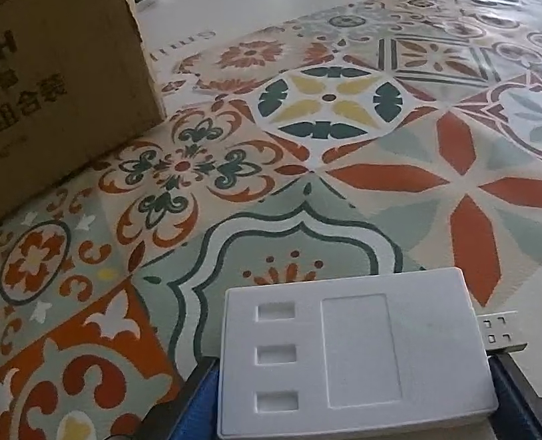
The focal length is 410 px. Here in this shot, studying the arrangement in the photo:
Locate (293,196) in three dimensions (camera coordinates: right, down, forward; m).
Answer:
(0.009, -0.010, 0.176)

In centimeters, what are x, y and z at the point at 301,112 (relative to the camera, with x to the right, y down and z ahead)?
(1.5, -6.0, 22.3)

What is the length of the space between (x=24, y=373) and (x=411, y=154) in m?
0.20

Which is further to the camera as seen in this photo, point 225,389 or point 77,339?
point 77,339

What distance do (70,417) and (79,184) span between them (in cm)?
13.5

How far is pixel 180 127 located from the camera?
23.6 centimetres

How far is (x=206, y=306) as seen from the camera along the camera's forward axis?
14.7 cm

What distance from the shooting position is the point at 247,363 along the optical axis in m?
0.11

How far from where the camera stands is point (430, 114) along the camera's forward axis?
20.4 cm

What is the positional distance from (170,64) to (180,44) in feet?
0.15

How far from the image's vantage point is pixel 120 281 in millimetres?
163

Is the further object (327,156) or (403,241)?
(327,156)

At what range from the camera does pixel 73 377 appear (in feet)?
0.45

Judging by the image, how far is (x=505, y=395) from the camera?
8.2 centimetres

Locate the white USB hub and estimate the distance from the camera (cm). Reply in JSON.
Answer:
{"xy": [354, 357], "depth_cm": 10.4}

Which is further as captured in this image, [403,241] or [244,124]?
[244,124]

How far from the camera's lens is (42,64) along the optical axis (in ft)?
0.57

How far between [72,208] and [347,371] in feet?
0.56
